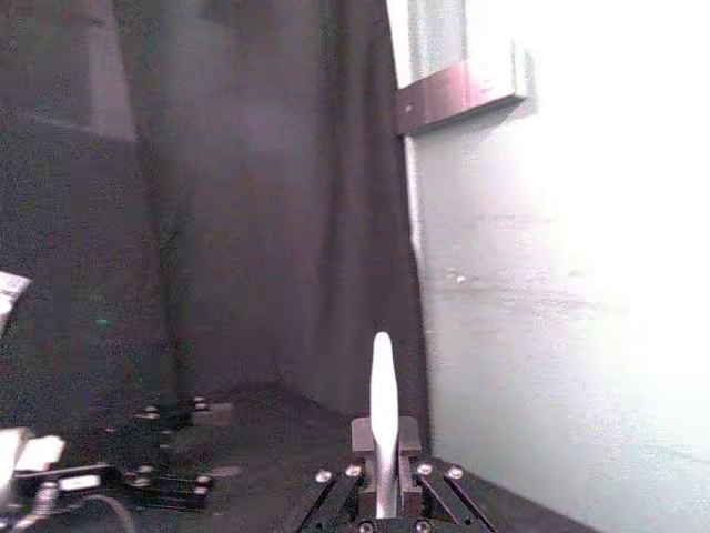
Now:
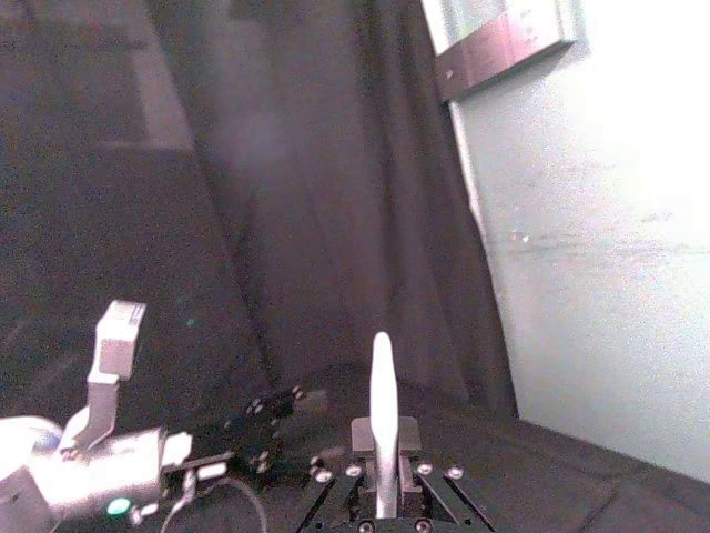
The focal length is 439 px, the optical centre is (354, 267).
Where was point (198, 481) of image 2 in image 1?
[60, 494]
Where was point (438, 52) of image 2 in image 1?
[400, 86]
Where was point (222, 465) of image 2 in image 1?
[93, 477]
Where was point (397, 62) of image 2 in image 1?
[359, 89]
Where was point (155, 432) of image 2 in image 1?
[17, 432]
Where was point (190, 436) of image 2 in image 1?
[61, 442]
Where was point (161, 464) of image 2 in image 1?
[15, 470]
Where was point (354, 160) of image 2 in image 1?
[303, 176]
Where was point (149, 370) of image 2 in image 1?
[40, 366]
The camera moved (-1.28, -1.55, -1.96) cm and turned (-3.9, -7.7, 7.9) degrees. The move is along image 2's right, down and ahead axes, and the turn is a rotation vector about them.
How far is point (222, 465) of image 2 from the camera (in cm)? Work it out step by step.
Same point in image 1: (93, 477)
Lens distortion: small
Without the rotation = (93, 477) rotated by (3.9, 7.7, -7.9) degrees = (199, 457)
Disparity in x = 199 - 222 = -23 px
Pixels from centre = 199 - 354 = -155 px
Depth = (focal length × move right - pixels from centre × move ahead) / disparity = (439 × (-1.28) - (-155) × (-1.96)) / (-23) = (-561.92 - 303.8) / (-23) = -865.72 / (-23) = 37.6 cm
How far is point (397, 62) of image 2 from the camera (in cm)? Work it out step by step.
Same point in image 1: (359, 89)
Lens distortion: small
Without the rotation = (359, 89) rotated by (3.9, 7.7, -7.9) degrees = (392, 49)
Disparity in y = 49 - 62 = -13 px
Pixels from centre = 49 - 267 = -218 px
Depth = (focal length × move down - pixels from centre × move ahead) / disparity = (439 × (-1.55) - (-218) × (-1.96)) / (-13) = (-680.45 - 427.28) / (-13) = -1107.73 / (-13) = 85.2 cm
